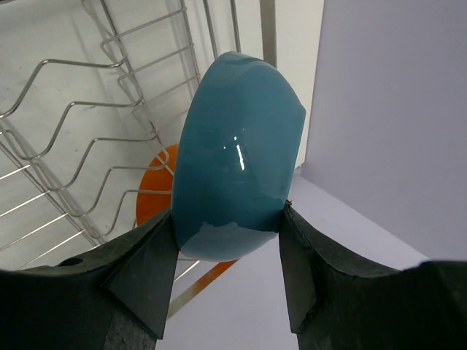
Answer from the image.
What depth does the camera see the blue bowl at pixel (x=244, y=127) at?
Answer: It's roughly 11.3 cm from the lens.
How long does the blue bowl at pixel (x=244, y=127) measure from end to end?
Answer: It measures roughly 9.7 cm.
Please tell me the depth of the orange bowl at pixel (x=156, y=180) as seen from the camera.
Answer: That's 25.2 cm.
